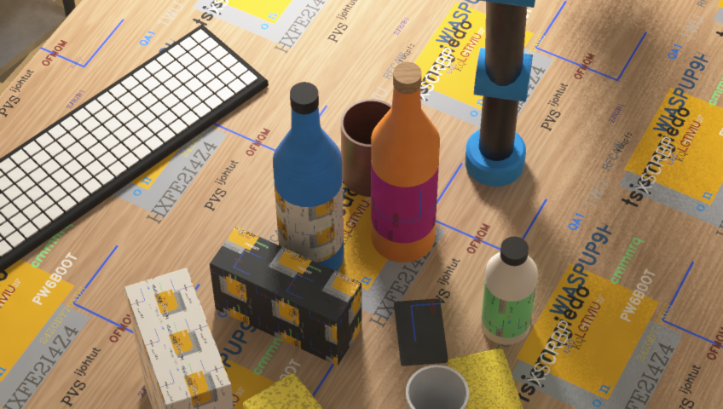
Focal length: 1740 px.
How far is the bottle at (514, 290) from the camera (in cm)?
187.4
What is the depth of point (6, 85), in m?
3.034
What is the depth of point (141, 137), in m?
2.134
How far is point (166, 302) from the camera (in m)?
1.775
